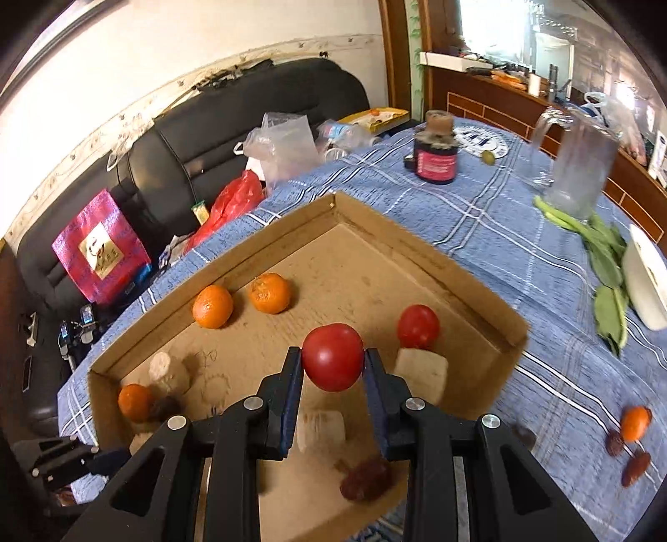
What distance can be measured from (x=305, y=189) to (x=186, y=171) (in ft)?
2.492

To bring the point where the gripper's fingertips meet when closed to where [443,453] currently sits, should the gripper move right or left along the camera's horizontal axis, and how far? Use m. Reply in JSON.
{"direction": "right", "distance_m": 0.030}

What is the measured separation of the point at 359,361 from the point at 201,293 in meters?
0.142

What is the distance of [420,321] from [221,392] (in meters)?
0.148

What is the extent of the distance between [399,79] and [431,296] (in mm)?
1347

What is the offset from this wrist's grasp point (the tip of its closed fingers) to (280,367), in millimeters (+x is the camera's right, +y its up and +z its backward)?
(-36, -20, -44)

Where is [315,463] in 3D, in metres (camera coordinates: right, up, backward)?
(-0.009, -0.110, -0.132)

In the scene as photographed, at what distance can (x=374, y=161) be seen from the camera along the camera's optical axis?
310 millimetres

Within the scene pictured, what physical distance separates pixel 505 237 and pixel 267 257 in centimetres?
24.0

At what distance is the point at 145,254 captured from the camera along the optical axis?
0.703 m

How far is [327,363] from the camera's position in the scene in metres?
0.107

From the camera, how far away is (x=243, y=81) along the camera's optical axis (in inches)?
28.60

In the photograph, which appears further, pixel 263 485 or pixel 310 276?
pixel 310 276

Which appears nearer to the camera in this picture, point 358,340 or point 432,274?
point 358,340

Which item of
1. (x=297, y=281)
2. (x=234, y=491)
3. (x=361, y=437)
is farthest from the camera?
(x=297, y=281)

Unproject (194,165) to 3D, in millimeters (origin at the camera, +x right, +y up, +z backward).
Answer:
(-496, 449, -770)

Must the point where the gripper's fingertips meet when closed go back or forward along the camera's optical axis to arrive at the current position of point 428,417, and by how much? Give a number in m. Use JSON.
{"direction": "back", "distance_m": 0.060}

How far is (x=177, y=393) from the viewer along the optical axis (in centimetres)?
16.0

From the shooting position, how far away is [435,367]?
13.1 centimetres

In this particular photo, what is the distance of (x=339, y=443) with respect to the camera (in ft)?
0.399

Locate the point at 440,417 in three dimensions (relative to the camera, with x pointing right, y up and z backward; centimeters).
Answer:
(3.6, -4.2, -6.9)

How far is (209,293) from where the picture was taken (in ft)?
0.600

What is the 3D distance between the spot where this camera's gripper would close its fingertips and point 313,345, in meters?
0.022

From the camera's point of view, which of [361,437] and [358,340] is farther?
[361,437]

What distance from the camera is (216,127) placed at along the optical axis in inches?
29.56

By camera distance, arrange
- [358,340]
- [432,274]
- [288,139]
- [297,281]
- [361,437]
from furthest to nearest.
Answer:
[288,139] → [297,281] → [432,274] → [361,437] → [358,340]

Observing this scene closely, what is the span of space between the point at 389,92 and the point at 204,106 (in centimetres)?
92.0
